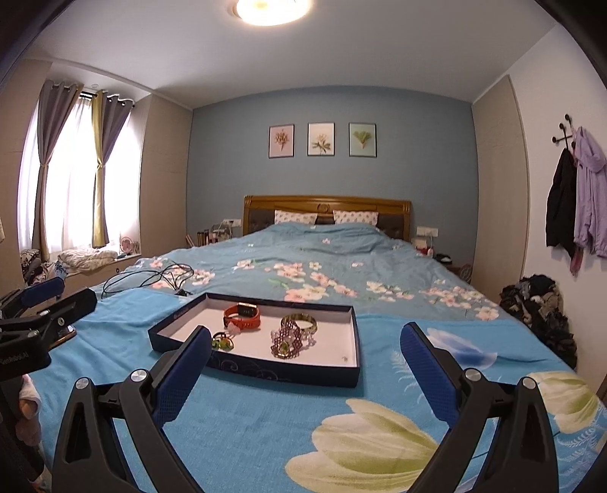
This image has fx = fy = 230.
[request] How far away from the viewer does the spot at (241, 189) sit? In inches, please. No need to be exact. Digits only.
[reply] 102
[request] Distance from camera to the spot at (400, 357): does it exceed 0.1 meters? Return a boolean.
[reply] true
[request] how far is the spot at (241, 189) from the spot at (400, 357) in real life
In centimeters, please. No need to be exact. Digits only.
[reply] 266
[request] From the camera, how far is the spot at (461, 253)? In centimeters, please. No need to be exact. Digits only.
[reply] 221
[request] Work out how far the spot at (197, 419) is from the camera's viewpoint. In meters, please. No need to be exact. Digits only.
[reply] 0.18
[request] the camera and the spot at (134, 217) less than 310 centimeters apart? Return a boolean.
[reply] true
